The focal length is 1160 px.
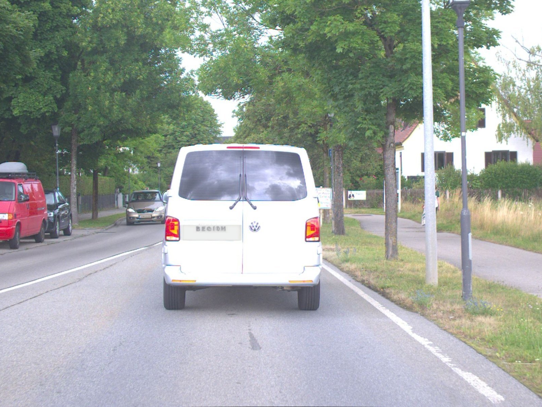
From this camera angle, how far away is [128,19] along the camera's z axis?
146ft

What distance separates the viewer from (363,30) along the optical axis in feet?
64.8

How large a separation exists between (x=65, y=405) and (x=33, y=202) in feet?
79.5

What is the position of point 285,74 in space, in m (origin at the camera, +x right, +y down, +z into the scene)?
(0.43, -3.74, 33.97)

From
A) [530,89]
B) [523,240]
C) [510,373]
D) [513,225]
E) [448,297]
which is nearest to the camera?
[510,373]

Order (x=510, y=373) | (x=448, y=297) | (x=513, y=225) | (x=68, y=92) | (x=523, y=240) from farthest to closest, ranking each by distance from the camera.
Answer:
(x=68, y=92) > (x=513, y=225) > (x=523, y=240) > (x=448, y=297) > (x=510, y=373)

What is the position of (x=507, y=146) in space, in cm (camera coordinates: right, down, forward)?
(1480, -355, 7250)

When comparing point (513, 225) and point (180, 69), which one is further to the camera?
point (180, 69)

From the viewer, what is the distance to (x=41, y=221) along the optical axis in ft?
106

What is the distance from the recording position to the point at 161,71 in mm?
47654

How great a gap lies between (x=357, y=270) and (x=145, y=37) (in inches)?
1148

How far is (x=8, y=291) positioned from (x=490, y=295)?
22.5 feet

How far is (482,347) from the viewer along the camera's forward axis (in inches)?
433

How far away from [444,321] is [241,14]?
21.3 m

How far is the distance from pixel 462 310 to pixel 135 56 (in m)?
33.8

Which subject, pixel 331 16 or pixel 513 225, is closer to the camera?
pixel 331 16

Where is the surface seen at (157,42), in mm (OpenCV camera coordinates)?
(-4460, -6281, 45723)

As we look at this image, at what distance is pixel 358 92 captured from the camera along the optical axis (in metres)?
21.9

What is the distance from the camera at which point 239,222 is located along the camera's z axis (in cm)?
1280

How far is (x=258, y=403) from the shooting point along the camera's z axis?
802cm

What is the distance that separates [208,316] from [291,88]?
18432 mm

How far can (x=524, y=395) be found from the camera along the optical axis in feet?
27.8

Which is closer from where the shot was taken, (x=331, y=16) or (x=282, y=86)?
(x=331, y=16)
